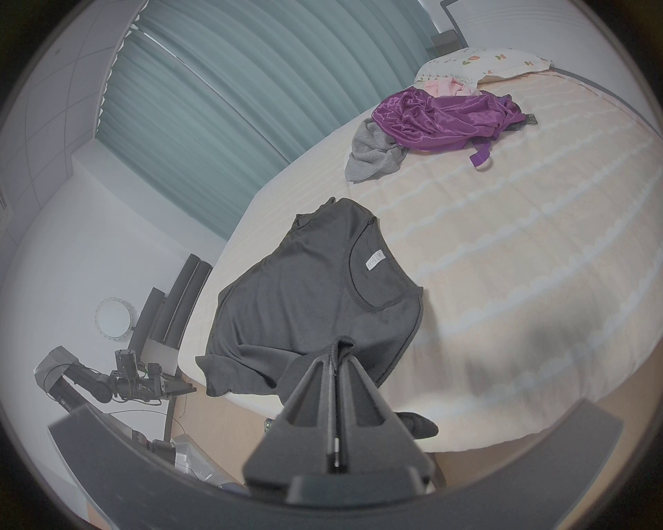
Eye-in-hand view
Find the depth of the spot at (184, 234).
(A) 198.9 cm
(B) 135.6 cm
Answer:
A
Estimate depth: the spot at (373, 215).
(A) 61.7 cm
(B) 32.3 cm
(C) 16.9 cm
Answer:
B
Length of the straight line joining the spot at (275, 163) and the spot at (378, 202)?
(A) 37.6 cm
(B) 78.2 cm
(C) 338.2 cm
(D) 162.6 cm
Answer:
D
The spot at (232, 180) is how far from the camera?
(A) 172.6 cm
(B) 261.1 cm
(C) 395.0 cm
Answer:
A
